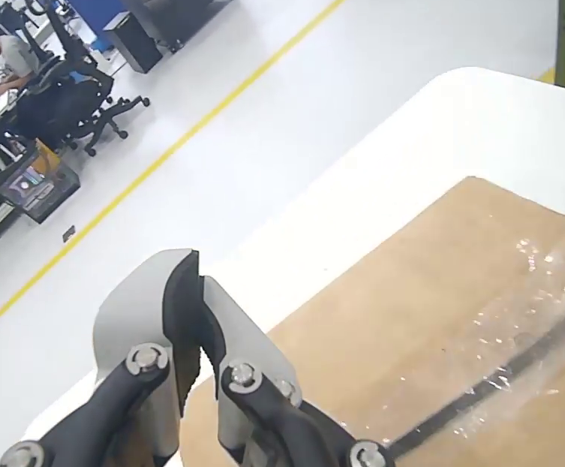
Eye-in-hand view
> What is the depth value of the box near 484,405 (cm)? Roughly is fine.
20 cm.
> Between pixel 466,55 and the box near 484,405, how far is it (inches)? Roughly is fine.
68 in.
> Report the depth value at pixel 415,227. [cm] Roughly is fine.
30 cm.
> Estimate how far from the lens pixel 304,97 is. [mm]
1929 mm.
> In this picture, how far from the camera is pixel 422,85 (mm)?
1620 mm.
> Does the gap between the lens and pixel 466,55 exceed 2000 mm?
No.
